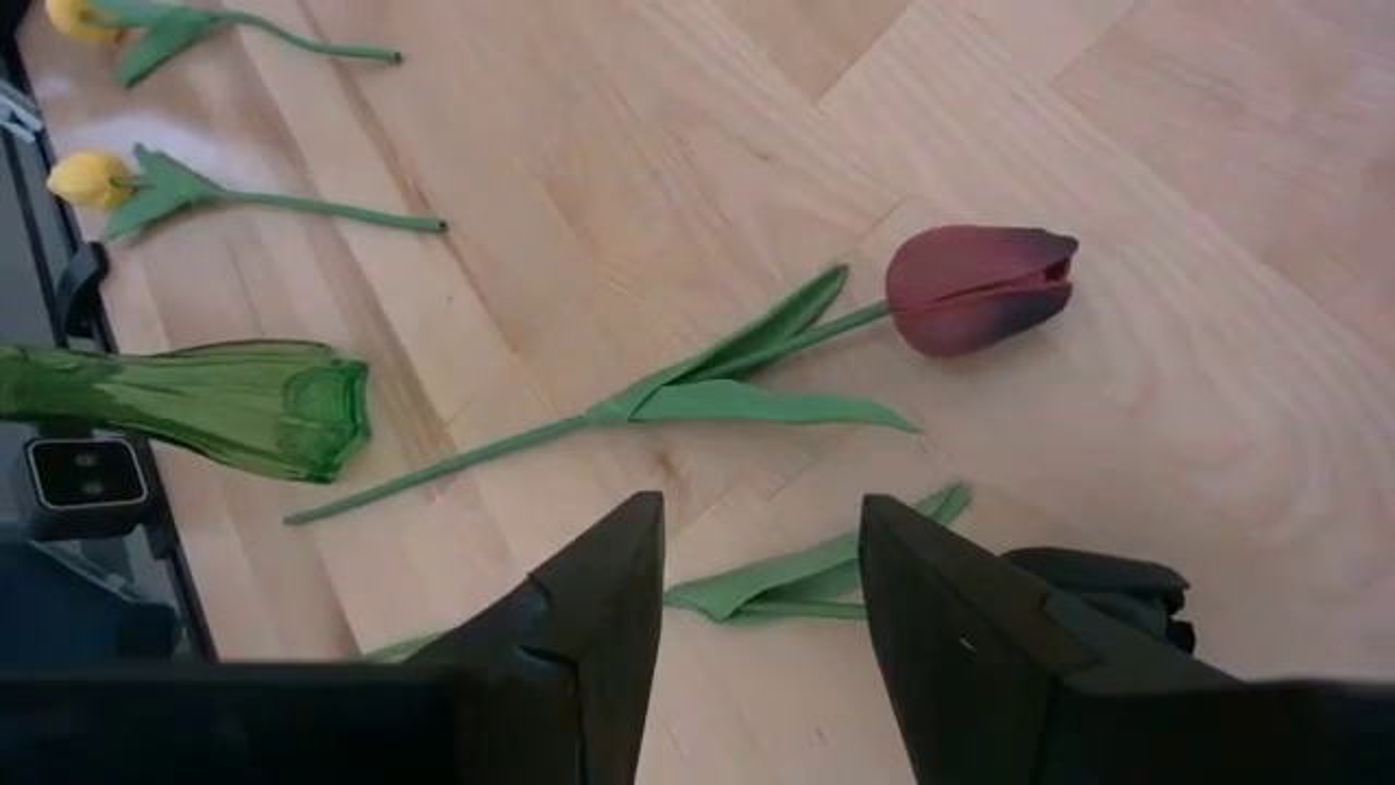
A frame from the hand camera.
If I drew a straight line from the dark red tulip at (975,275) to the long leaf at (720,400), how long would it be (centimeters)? 8.5 cm
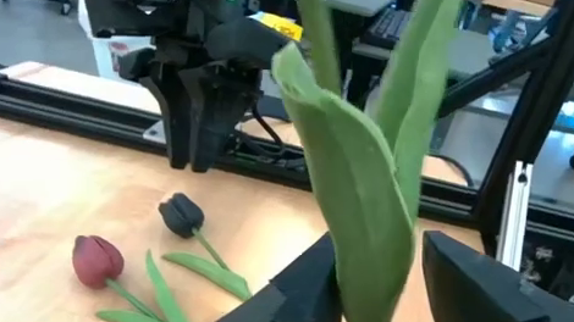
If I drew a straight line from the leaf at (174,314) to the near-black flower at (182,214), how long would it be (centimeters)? 10.7 cm
